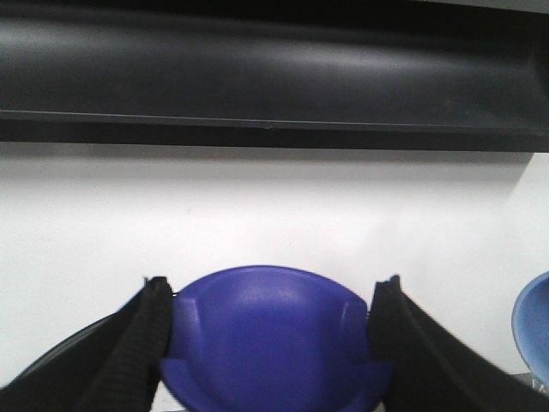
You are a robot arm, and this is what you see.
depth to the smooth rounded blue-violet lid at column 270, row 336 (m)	0.119
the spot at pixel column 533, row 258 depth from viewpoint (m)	0.501
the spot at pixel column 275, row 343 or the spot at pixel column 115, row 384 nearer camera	spot at pixel column 115, row 384
